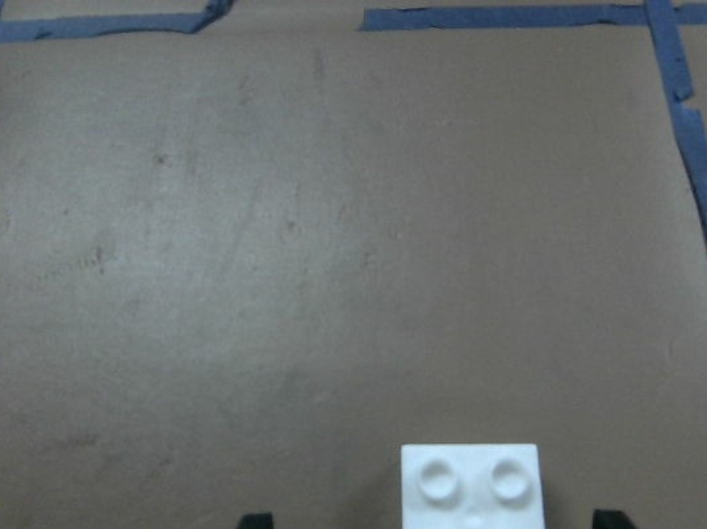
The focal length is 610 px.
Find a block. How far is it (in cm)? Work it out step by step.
Pixel: (475, 525)
Opposite edges: (402, 520), (542, 518)
Size in the image = sqrt((542 - 402)^2 + (520 - 518)^2) = 140 px
True size: about 3.1 cm
Depth = focal length * true size / size in the image = 610 * 3.1 / 140 = 13.5 cm
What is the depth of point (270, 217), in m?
0.189
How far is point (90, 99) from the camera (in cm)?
20.6
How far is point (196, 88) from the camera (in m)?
0.207
